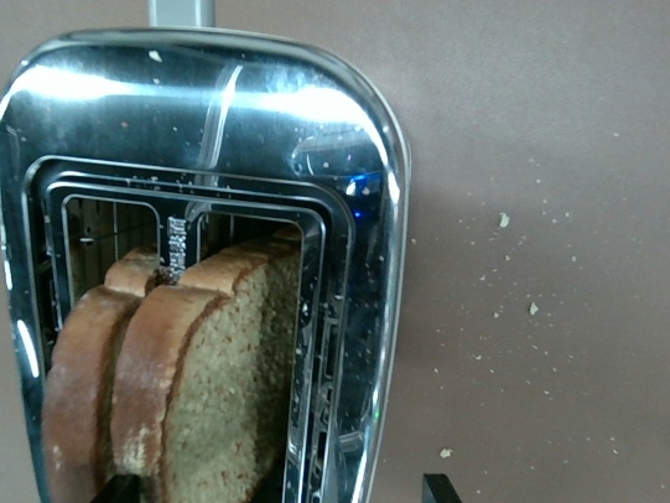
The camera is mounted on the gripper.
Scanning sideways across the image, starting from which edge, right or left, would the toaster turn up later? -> Right
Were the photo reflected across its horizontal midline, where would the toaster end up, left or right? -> Left
